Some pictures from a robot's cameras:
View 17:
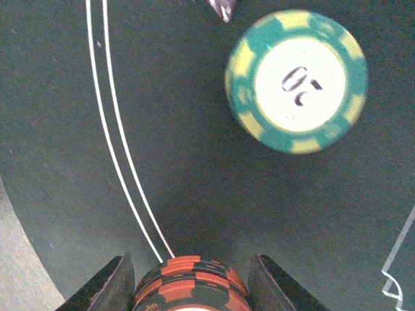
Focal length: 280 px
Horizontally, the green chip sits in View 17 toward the right.
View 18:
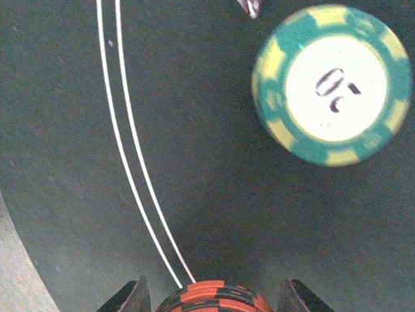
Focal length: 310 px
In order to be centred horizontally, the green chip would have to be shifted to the left.
